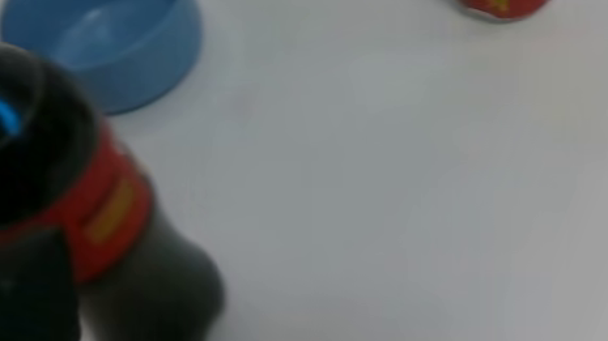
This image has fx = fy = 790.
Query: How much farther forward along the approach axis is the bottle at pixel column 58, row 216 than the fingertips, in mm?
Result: Roughly 127 millimetres
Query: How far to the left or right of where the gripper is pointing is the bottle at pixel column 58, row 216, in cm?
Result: Left 10.5 centimetres
